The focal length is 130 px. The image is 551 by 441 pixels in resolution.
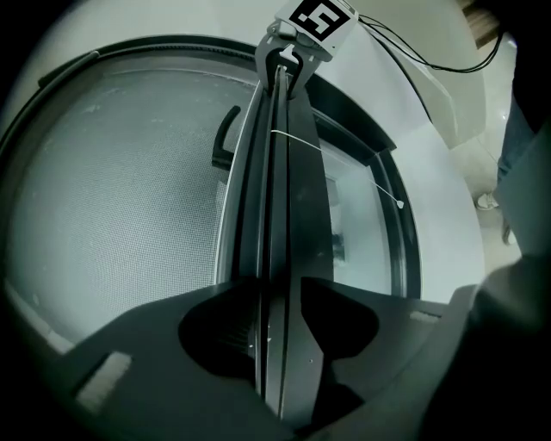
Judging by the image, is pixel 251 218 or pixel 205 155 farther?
pixel 205 155

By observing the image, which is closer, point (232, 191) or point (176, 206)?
point (232, 191)

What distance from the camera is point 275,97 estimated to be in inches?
5.83

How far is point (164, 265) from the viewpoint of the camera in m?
0.134

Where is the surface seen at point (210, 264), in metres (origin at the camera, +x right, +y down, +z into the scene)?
(-0.090, 0.064, 0.159)

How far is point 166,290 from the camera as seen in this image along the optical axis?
0.428 ft

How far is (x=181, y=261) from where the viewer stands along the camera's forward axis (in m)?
0.145

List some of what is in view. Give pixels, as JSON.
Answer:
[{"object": "bar", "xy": [281, 215]}]

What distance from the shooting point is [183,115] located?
20.0 cm

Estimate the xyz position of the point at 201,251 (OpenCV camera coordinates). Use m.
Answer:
(-0.103, 0.046, 0.159)

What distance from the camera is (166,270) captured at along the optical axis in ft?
0.441

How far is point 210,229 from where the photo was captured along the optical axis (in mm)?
171

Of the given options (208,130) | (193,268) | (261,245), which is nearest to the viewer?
(261,245)

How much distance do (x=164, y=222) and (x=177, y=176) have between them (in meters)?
0.076

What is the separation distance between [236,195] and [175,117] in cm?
27.3

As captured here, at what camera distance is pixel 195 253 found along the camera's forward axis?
0.155 metres

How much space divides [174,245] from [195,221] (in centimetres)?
4.4
